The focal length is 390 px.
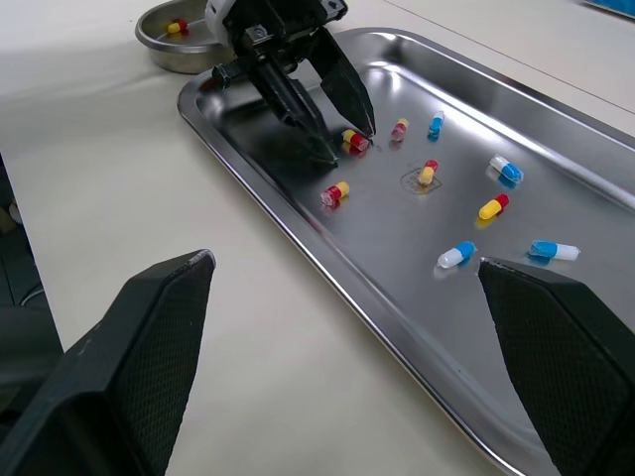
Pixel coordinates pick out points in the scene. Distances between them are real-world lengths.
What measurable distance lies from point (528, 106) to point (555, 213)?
0.088 meters

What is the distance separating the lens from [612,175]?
0.230 meters

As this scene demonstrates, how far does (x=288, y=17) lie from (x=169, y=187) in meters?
0.122

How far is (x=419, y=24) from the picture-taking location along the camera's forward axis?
393mm

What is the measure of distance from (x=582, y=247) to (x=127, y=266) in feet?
0.771

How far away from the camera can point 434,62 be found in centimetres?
30.4

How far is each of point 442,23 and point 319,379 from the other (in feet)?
1.304

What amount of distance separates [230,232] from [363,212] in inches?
2.88

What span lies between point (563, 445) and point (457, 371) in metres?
0.089

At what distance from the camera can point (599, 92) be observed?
31.3 cm

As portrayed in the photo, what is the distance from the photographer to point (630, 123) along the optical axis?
0.284 m

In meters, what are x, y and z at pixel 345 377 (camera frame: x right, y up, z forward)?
(0.012, -0.055, 0.154)

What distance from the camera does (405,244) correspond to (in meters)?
0.201

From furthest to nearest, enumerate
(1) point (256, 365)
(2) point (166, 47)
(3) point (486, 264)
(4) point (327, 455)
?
(2) point (166, 47), (1) point (256, 365), (4) point (327, 455), (3) point (486, 264)

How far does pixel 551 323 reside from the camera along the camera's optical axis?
0.235 ft

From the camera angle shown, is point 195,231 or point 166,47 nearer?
point 195,231

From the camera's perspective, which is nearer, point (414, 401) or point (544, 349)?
point (544, 349)

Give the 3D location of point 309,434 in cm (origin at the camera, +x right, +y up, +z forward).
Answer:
(-0.3, -7.1, 14.0)

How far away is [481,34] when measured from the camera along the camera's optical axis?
383 mm

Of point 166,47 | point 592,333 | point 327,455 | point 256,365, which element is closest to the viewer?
point 592,333

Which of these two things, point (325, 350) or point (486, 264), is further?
point (325, 350)

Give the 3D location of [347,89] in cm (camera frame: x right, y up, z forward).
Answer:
(2.1, 10.0, 25.5)

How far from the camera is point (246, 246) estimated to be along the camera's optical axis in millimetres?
197
